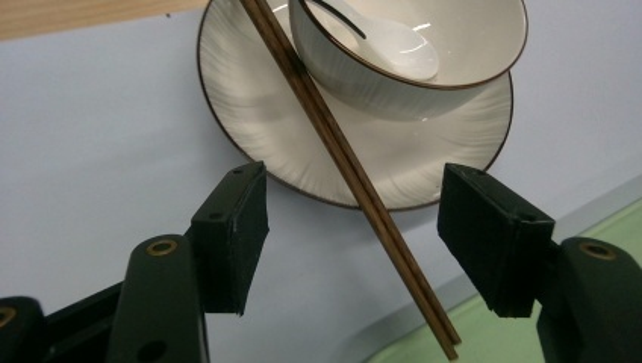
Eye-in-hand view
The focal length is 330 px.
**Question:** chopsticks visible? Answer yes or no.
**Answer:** yes

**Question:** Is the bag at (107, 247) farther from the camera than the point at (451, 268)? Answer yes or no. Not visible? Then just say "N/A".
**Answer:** N/A

